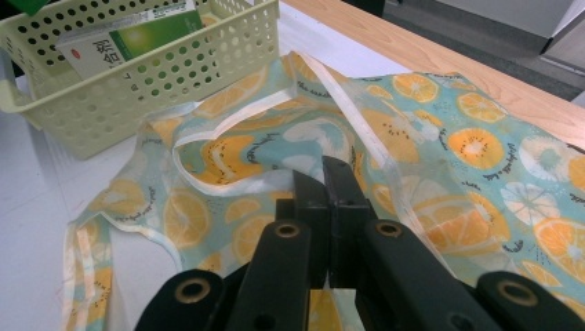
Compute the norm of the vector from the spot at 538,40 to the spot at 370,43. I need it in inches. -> approx 52 inches
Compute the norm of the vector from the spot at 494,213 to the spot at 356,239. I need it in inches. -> approx 9 inches
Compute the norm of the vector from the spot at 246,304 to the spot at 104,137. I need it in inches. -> approx 13 inches
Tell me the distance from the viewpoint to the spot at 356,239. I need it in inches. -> Estimated at 3 inches.
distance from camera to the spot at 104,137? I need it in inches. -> Looks like 13 inches.
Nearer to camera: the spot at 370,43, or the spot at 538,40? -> the spot at 370,43
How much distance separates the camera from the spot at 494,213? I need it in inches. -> I'd estimate 9 inches.
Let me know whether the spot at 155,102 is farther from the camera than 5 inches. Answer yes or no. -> Yes.
